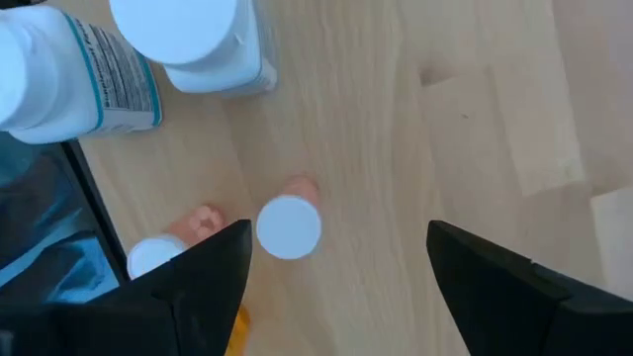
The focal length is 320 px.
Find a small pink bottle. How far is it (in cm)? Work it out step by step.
Location: (288, 226)
Endpoints: (273, 199), (318, 242)
Apparent size = sqrt((318 - 273)**2 + (242 - 199)**2) = 62 px
Actual size ~ 2.5 cm
Depth = focal length * actual size / apparent size = 320 * 2.5 / 62 = 12.9 cm
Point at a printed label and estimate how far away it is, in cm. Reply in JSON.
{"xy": [94, 84], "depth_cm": 12.8}
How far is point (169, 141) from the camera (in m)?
0.19
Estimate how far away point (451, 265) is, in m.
0.09
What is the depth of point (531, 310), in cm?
6.4
